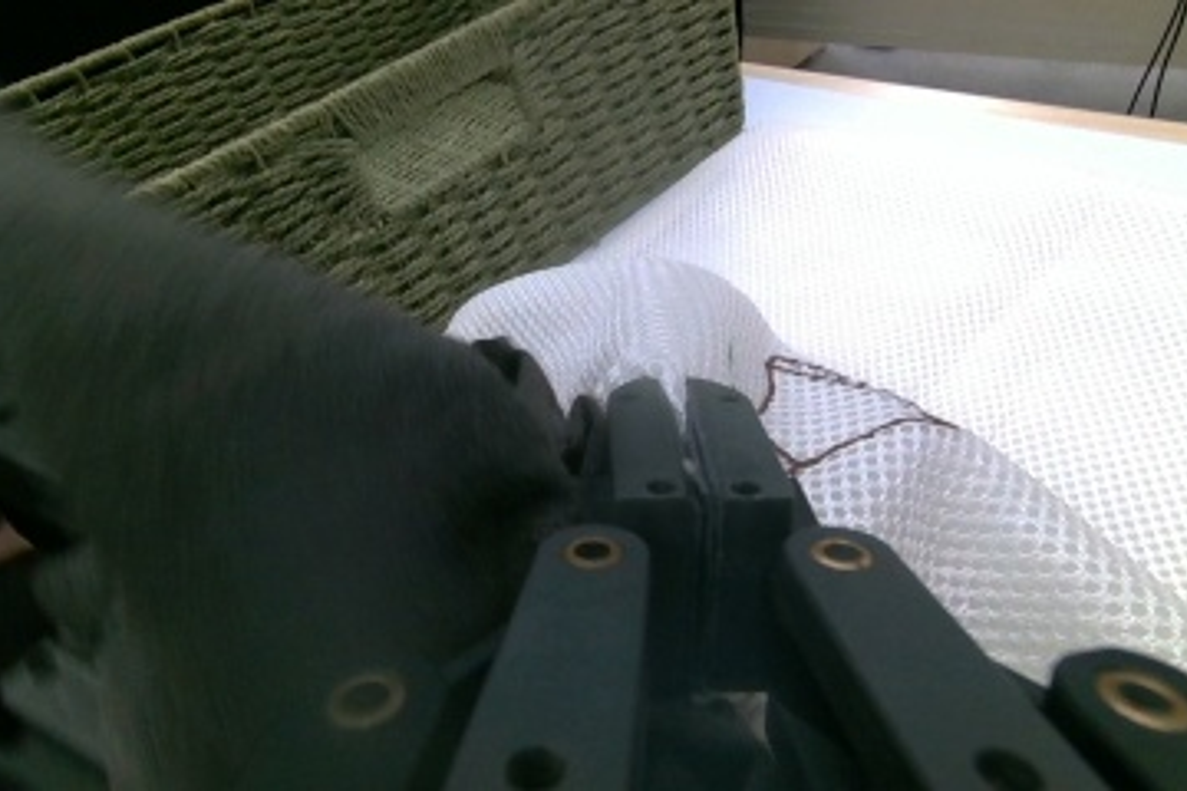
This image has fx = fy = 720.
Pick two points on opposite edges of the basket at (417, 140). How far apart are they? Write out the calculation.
Actual size ≈ 36.5 cm
Edge pixels: (77, 161), (697, 161)
Size in pixels = 697 − 77 = 620 px
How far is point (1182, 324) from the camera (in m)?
0.254
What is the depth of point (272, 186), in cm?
26.4
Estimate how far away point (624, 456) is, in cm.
8.8
